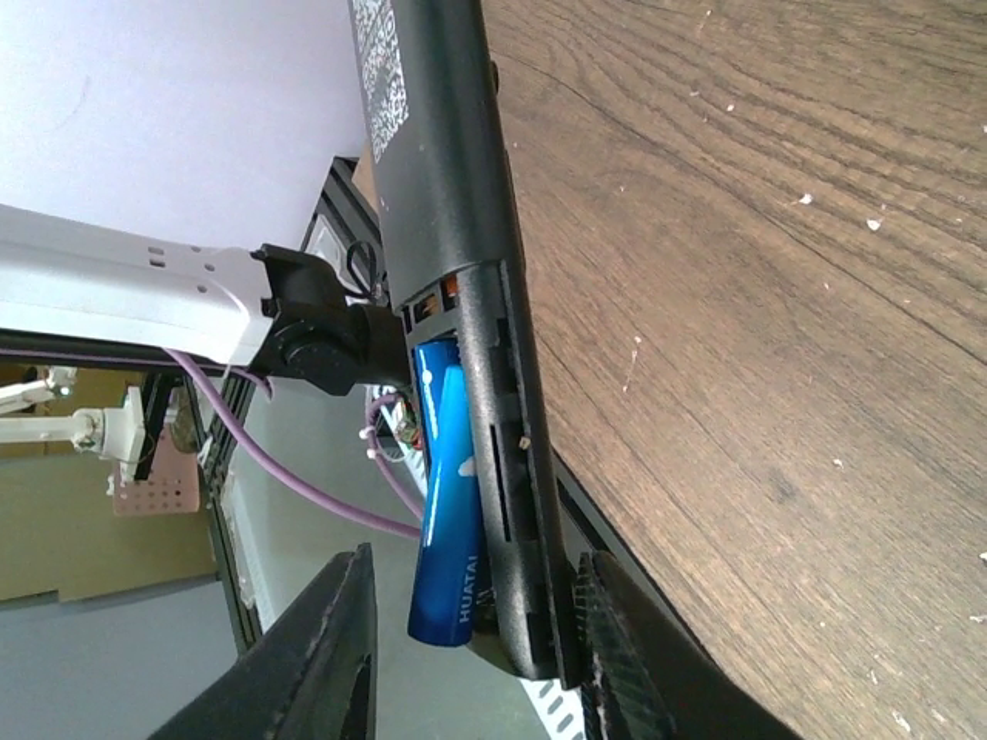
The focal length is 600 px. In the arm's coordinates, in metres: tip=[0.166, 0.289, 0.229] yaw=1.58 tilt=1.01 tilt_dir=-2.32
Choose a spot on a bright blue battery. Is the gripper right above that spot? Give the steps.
Bright blue battery: at (443, 594)
Spot straight below the gripper: (500, 587)
Offset right in the picture ≈ -0.004 m
Offset up in the picture ≈ -0.001 m
Picture right, in the arm's axes = (cos(yaw), sin(yaw)) = (cos(1.58), sin(1.58)) = (-0.009, 1.000)
Picture up, in the arm's axes = (-sin(yaw), cos(yaw)) = (-1.000, -0.009)
Move = offset right × picture right + offset up × picture up = -0.004 × (-0.009, 1.000) + (-0.001) × (-1.000, -0.009) = (0.001, -0.004) m
Target = tip + move = (0.166, 0.289) + (0.001, -0.004) = (0.167, 0.285) m
Distance to move = √(0.001² + (-0.004)²) = 0.004 m
Lined up (within 0.02 m)? 0.004 < 0.02, so yes
